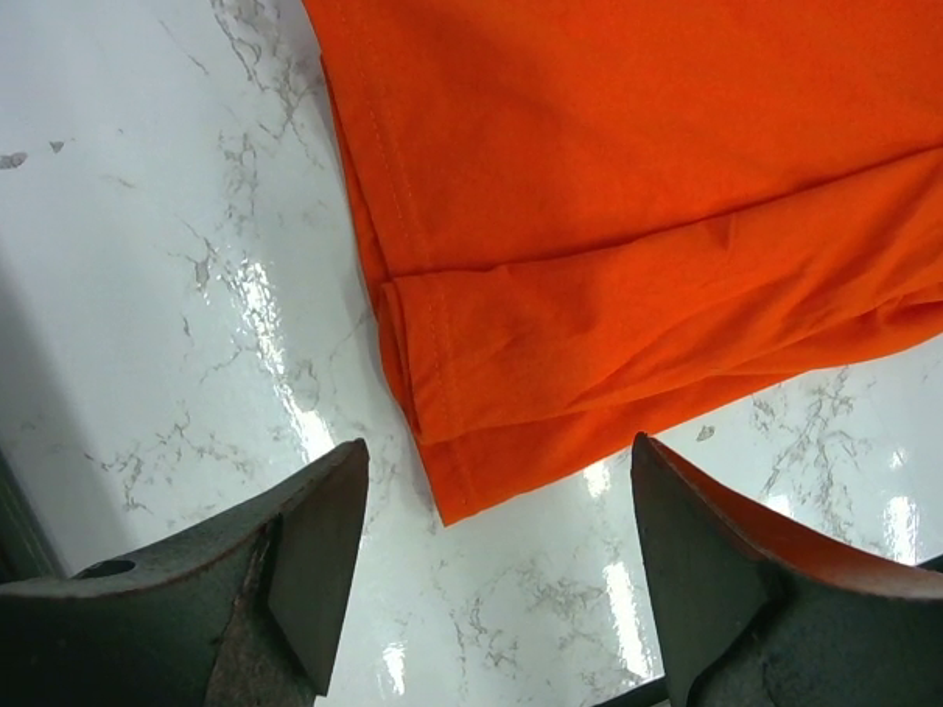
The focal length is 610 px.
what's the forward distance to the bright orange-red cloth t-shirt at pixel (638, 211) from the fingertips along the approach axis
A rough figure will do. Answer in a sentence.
The gripper's remaining advance to be level with the bright orange-red cloth t-shirt is 0.14 m.
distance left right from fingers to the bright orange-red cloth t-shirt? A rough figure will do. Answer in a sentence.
The sideways correction needed to align the end effector with the bright orange-red cloth t-shirt is 0.06 m to the right.
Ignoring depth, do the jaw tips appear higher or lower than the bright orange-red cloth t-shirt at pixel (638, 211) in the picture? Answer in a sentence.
The jaw tips are lower in the picture.
